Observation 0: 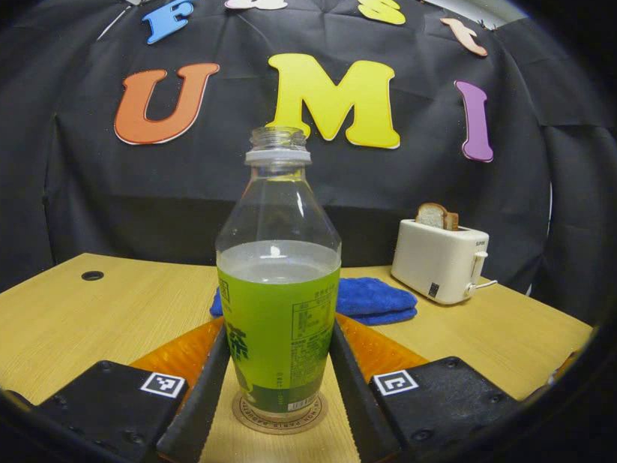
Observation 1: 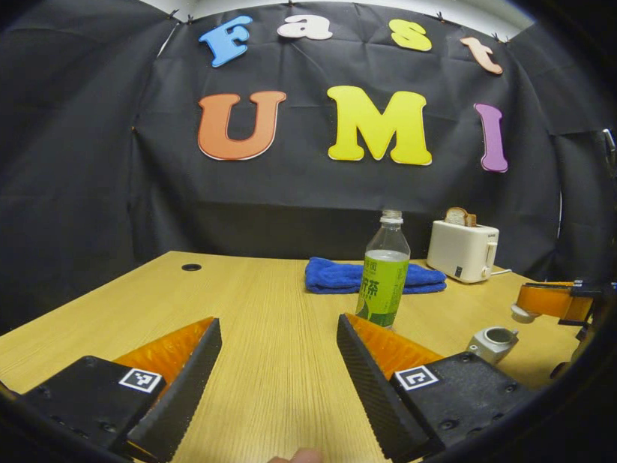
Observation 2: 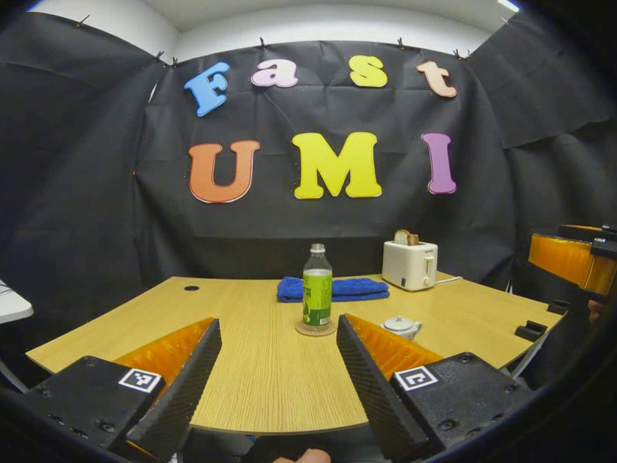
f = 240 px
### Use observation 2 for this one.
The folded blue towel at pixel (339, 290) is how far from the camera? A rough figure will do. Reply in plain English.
25 inches or so.

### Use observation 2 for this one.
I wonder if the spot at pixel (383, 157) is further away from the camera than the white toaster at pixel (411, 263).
Yes.

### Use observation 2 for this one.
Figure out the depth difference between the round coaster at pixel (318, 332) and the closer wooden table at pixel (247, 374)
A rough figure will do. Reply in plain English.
The round coaster at pixel (318, 332) sits 6 inches further back.

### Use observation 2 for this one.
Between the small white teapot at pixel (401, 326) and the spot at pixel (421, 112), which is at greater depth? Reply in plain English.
The spot at pixel (421, 112) is the more distant one.

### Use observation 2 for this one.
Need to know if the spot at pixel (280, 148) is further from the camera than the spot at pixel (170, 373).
Yes.

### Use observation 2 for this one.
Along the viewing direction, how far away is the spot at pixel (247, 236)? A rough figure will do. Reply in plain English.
Close to 33 inches.

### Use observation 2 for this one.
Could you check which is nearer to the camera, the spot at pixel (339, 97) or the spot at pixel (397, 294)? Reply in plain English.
The spot at pixel (397, 294) is closest.

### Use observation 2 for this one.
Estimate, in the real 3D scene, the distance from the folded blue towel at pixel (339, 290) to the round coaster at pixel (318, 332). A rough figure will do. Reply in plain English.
My estimate is 8 inches.

